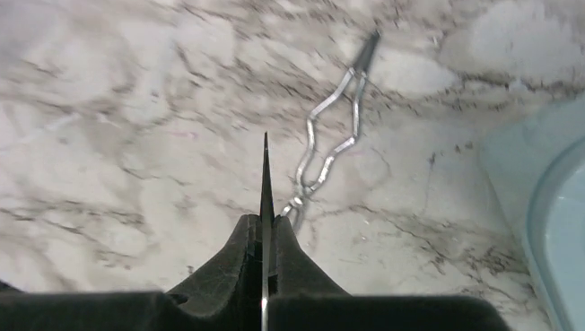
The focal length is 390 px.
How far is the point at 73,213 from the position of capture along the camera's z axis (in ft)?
0.99

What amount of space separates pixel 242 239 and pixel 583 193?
0.773 ft

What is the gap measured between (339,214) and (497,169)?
106mm

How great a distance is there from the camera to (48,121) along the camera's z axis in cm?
28.5

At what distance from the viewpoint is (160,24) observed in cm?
25.8

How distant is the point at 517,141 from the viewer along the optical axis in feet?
0.81

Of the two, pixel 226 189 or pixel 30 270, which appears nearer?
pixel 226 189

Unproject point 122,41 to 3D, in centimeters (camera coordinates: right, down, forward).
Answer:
(-11.7, -8.5, 26.4)

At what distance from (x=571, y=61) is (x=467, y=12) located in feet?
0.22

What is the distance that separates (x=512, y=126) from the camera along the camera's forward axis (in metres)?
0.24

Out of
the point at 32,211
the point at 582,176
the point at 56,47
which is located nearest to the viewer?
the point at 582,176

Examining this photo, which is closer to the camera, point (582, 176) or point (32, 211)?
point (582, 176)

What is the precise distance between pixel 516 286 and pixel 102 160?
0.31 m

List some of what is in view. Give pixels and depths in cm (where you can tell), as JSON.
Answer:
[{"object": "metal forceps", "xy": [331, 135], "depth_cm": 26.1}, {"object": "thin dark metal rod", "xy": [266, 171]}, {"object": "teal bin", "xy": [582, 216], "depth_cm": 24.7}]

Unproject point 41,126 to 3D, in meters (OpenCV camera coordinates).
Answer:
(-0.189, -0.030, 0.287)

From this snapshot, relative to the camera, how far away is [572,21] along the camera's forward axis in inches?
8.98

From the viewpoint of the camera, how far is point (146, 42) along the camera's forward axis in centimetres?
26.2

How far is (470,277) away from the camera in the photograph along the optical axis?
0.27 m
